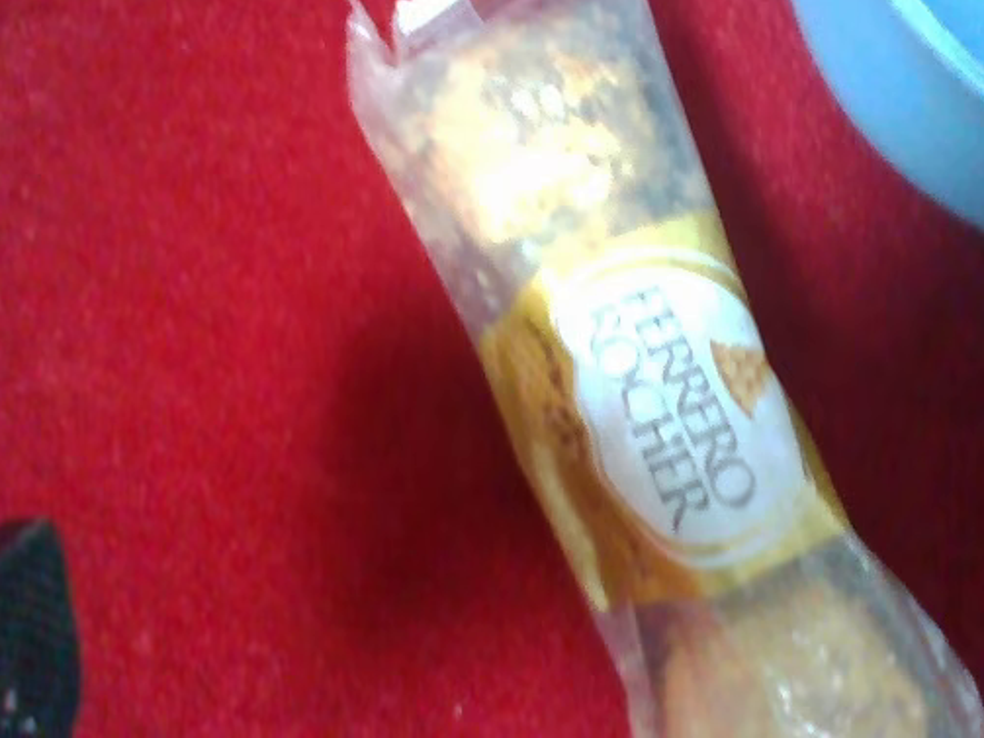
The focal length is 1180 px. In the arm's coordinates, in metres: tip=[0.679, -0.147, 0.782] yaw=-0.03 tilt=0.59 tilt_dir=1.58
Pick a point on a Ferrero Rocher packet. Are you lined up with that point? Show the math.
Ferrero Rocher packet: at (523, 116)
Going straight down, the gripper lands at: (584, 553)
Error right in the picture: about -0.007 m
Error up in the picture: about 0.055 m
Picture right, in the arm's axes = (cos(yaw), sin(yaw)) = (cos(-0.03), sin(-0.03)) = (1.000, -0.030)
Picture up, in the arm's axes = (-sin(yaw), cos(yaw)) = (0.030, 1.000)
Move = error right * picture right + error up * picture up = -0.007 * (1.000, -0.030) + 0.055 * (0.030, 1.000) = (-0.005, 0.055) m
Goal = tip + move = (0.679, -0.147) + (-0.005, 0.055) = (0.674, -0.092) m
Length of the move = sqrt((-0.005)^2 + 0.055^2) = 0.055 m
Lined up (within 0.02 m)? 0.055 >= 0.02, so no
